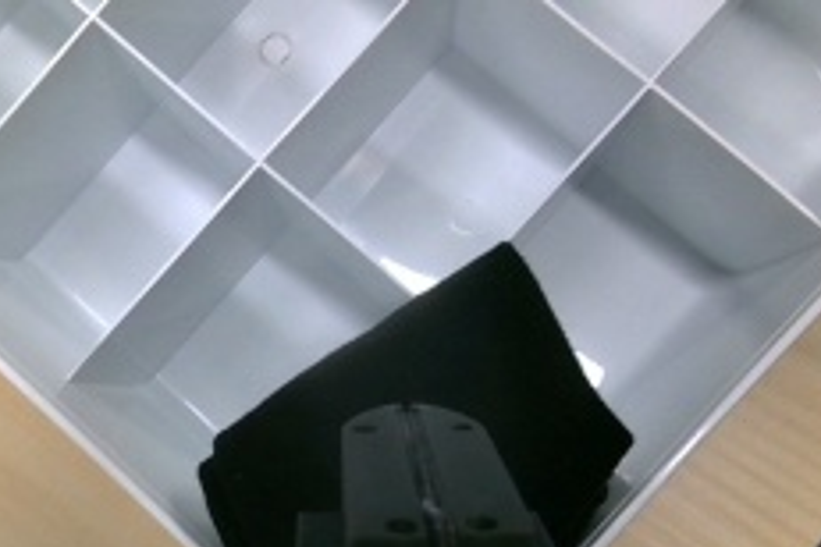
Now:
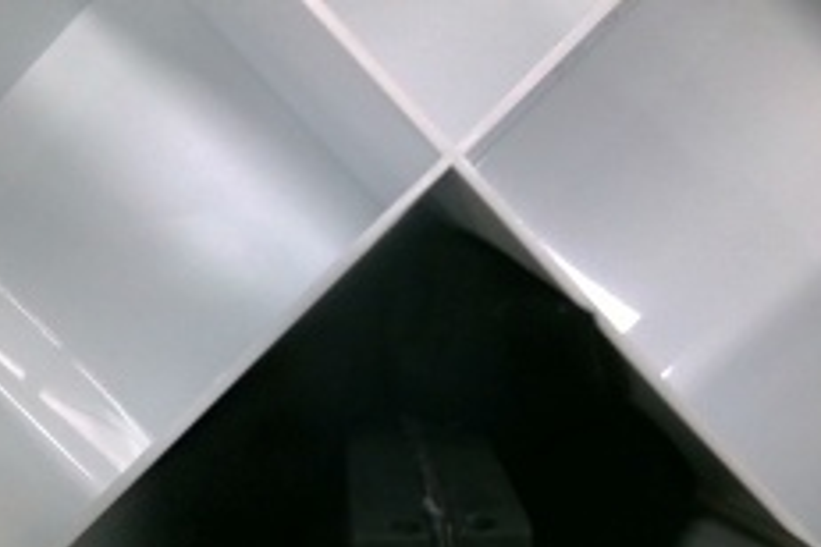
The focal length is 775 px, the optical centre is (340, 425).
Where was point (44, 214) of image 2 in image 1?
[238, 351]
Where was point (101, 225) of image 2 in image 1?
[266, 356]
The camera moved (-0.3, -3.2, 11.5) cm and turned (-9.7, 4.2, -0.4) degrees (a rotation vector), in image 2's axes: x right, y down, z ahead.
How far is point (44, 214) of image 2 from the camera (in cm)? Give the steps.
In image 1: (238, 351)
Lens distortion: small
With the camera's turn undone = (238, 351) rotated by (9.7, -4.2, 0.4) degrees = (176, 212)
Parallax in x = 176 - 44 = 132 px
Pixels from centre = 176 - 340 = -164 px
Depth = (focal length × move right - pixels from centre × move ahead) / parallax = (775 × (-0.3) - (-164) × 11.5) / 132 = (-232.5 - (-1886)) / 132 = 1653.5 / 132 = 12.5 cm
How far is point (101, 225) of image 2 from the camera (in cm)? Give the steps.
In image 1: (266, 356)
Lens distortion: small
With the camera's turn undone = (266, 356) rotated by (9.7, -4.2, 0.4) degrees = (206, 218)
Parallax in x = 206 - 101 = 105 px
Pixels from centre = 206 - 340 = -134 px
Depth = (focal length × move right - pixels from centre × move ahead) / parallax = (775 × (-0.3) - (-134) × 11.5) / 105 = (-232.5 - (-1541)) / 105 = 1308.5 / 105 = 12.5 cm
